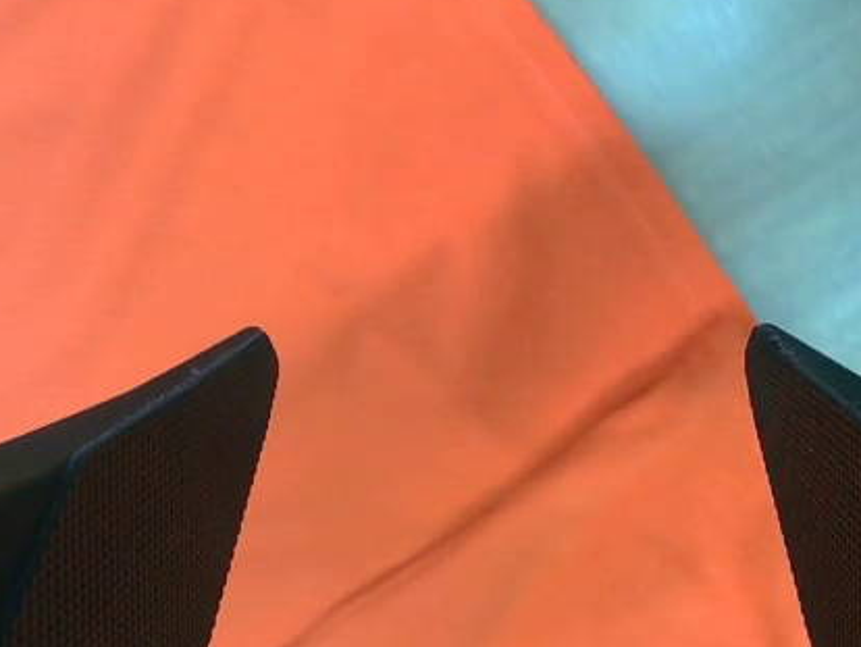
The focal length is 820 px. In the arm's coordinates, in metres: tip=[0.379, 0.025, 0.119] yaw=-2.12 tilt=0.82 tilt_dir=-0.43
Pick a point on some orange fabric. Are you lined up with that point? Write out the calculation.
Orange fabric: at (263, 98)
Where the gripper would land if lowered straight down: (557, 284)
Offset right in the image ~ -0.087 m
Offset up in the image ~ 0.057 m
Image right, in the arm's axes = (cos(yaw), sin(yaw)) = (cos(-2.12), sin(-2.12)) = (-0.522, -0.853)
Image up, in the arm's axes = (-sin(yaw), cos(yaw)) = (0.853, -0.522)
Move = offset right * image right + offset up * image up = -0.087 * (-0.522, -0.853) + 0.057 * (0.853, -0.522) = (0.094, 0.044) m
New position = tip + move = (0.379, 0.025) + (0.094, 0.044) = (0.473, 0.069) m
Distance to move = sqrt(0.094**2 + 0.044**2) = 0.104 m
Lined up (within 0.02 m)? 0.104 >= 0.02, so no
